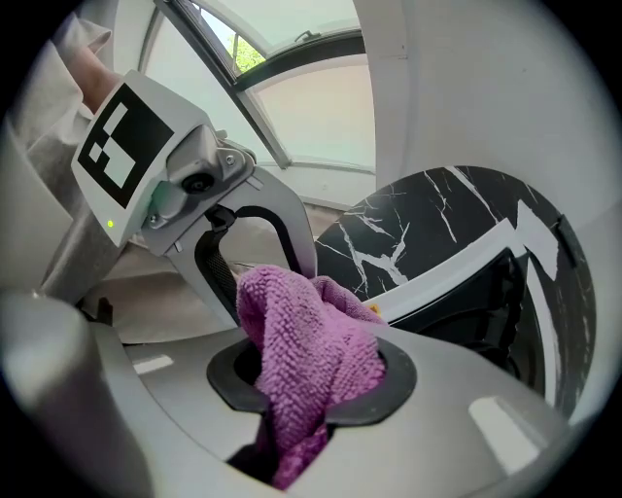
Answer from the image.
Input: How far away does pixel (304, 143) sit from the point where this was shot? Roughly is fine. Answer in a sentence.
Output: From the lens, pixel (304, 143) is about 1.02 meters away.
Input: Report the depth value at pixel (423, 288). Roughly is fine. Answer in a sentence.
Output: Along the camera's viewing axis, pixel (423, 288) is 0.09 meters out.
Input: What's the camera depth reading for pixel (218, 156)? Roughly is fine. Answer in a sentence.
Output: In this image, the depth of pixel (218, 156) is roughly 0.07 meters.
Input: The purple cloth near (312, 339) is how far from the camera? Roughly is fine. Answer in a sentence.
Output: Measured from the camera, the purple cloth near (312, 339) is 0.06 meters away.
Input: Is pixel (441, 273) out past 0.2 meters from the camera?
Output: nope
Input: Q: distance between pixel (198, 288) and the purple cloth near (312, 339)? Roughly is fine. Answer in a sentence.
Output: A string stretched from pixel (198, 288) to the purple cloth near (312, 339) would measure 0.10 meters.
